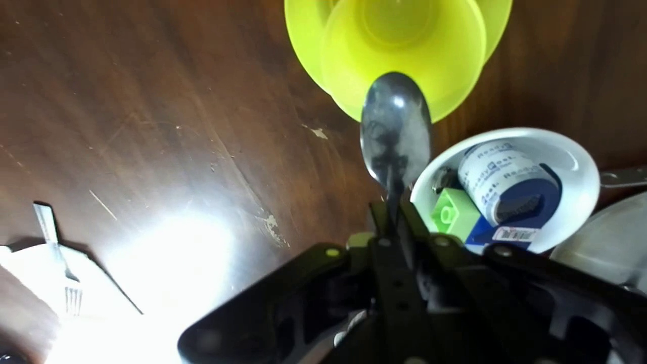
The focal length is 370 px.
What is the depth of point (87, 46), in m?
0.290
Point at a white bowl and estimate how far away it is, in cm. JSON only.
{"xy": [551, 149], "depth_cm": 27.0}
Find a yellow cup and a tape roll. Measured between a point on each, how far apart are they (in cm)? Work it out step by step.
Yellow cup: pixel (412, 37), depth ≈ 25.7 cm
Tape roll: pixel (511, 185), depth ≈ 24.3 cm
Gap across the image ≈ 12.0 cm
Depth gap = 25.7 − 24.3 = 1.4 cm
Straight-line distance = √(gap across the image² + depth gap²) = √(12.0² + 1.4²) = 12.1 cm
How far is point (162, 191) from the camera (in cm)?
38.3
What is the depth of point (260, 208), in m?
0.382
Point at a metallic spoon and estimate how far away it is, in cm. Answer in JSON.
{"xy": [396, 119], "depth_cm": 15.3}
